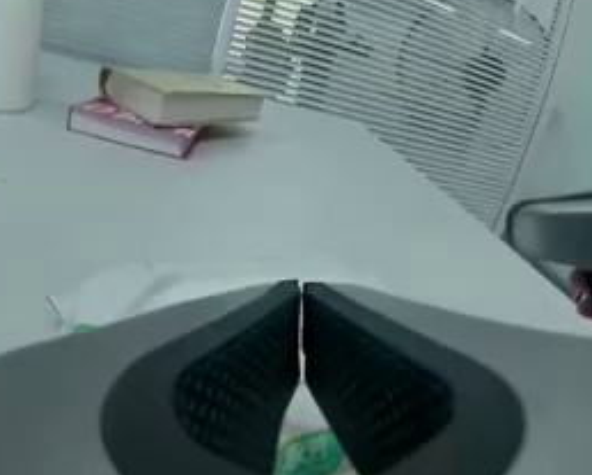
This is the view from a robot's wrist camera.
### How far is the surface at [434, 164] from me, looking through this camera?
Roughly 1085 millimeters.

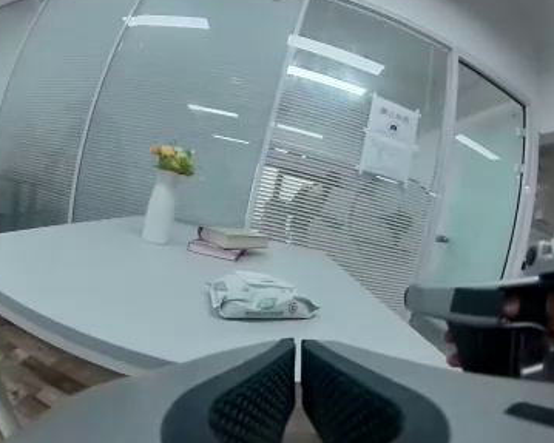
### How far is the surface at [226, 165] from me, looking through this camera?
Roughly 1239 millimeters.

